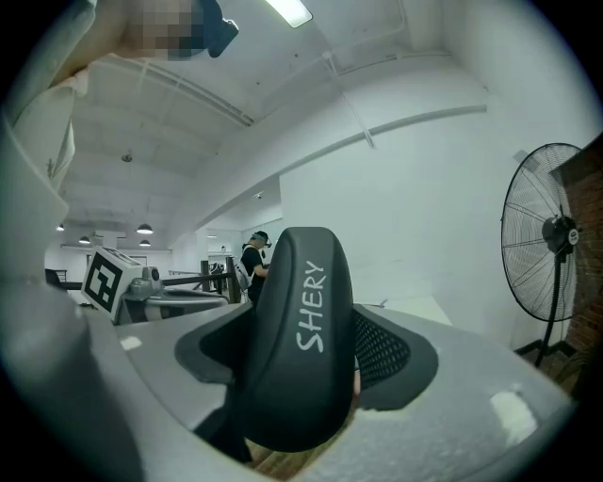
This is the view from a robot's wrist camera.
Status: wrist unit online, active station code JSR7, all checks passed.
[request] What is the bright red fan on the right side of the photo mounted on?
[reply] The fan on the right is black rather than red, and it is mounted on a dark pole.
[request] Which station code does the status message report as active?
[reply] JSR7
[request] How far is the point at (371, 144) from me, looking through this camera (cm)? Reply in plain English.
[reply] That's 97.0 cm.
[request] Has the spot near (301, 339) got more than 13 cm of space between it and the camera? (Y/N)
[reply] N
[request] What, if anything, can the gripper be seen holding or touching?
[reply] Nothing can be clearly seen in the gripper's grasp, as its jaws are not plainly visible.
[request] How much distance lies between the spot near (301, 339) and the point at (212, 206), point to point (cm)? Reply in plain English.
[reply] Around 289.8 cm, point to point.
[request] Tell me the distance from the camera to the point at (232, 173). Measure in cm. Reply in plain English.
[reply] 200.2 cm.
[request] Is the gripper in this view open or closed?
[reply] It can't be clearly told from this view, because no gripper jaws are plainly visible.
